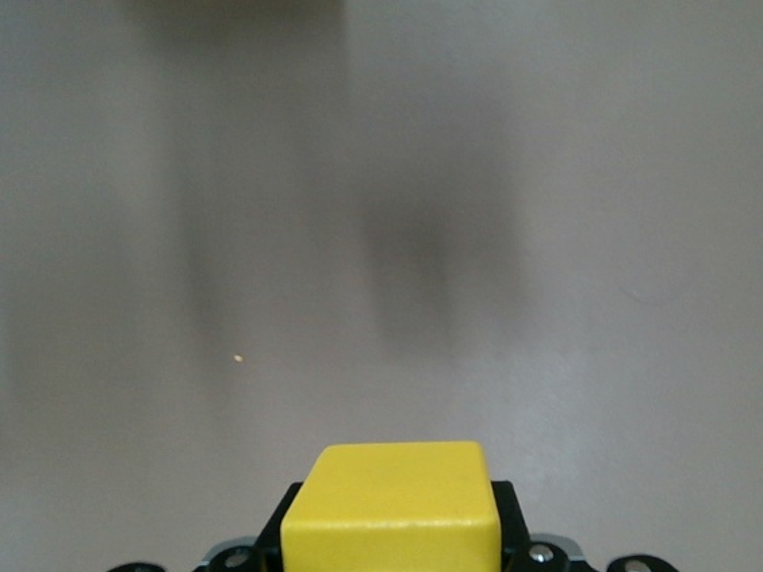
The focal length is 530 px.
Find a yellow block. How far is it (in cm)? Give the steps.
Location: (392, 540)
Endpoints: (282, 540), (499, 540)
Apparent span = 499 - 282 = 217 px
Actual span ~ 4.9 cm
Depth = focal length * actual span / apparent span = 530 * 4.9 / 217 = 12.0 cm
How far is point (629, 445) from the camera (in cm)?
37.5
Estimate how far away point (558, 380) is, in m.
0.377
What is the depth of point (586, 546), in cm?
38.1
